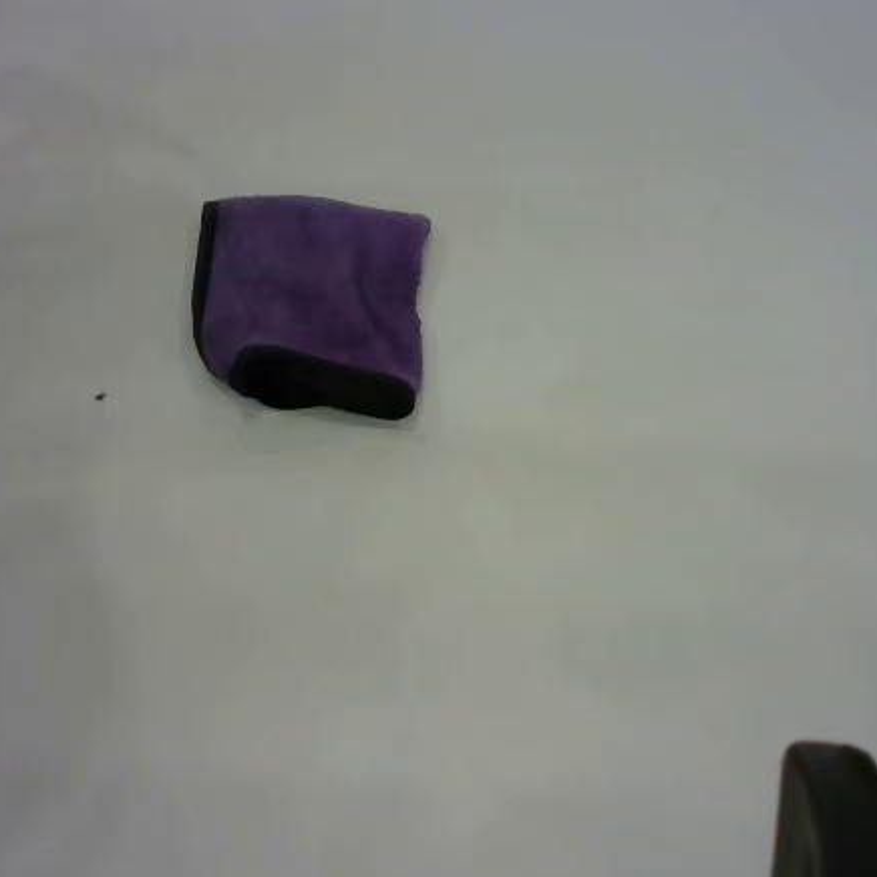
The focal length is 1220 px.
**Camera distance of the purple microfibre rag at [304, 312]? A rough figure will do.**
58 centimeters.

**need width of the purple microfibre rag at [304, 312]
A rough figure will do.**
11 centimeters.

